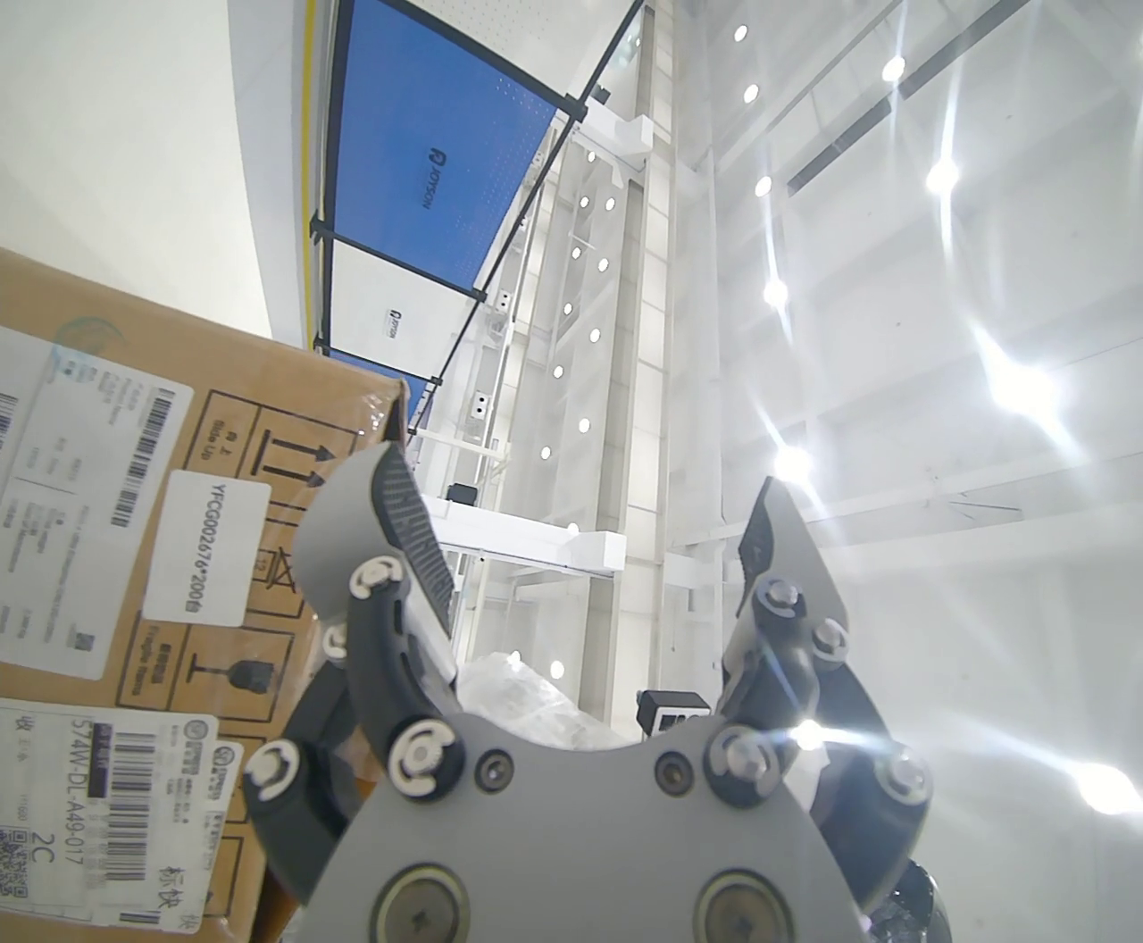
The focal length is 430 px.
Would shoving the box at pixel (247, 413) leftward bring it closer to the middle of the picture?
no
Suppose a sheet of paper hides the photo's left half. Would most of the box at pixel (247, 413) be hidden?
yes
